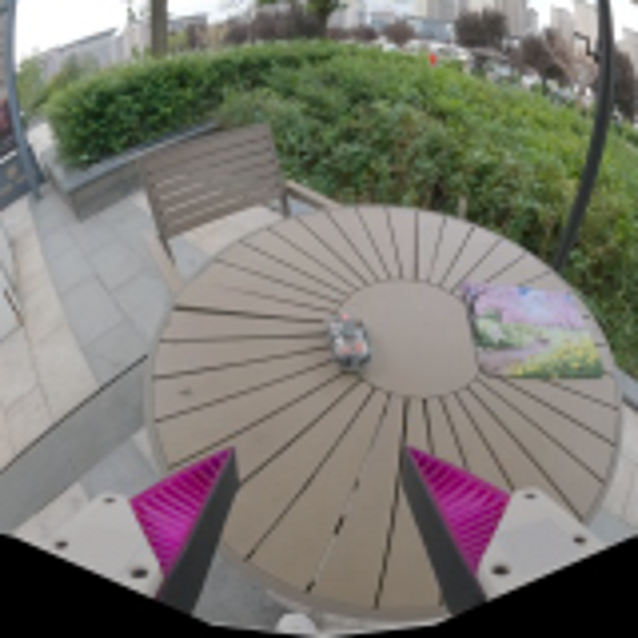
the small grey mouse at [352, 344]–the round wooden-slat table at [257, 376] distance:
14.5 cm.
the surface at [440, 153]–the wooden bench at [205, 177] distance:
149.8 cm.
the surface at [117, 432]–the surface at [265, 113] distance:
245.8 cm.
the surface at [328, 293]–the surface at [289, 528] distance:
39.8 cm.
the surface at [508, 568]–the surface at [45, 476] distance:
168.1 cm.
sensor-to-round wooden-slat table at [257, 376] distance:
49.1 cm.
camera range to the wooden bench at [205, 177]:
108.0 cm.
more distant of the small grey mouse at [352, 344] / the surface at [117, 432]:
The surface at [117, 432].
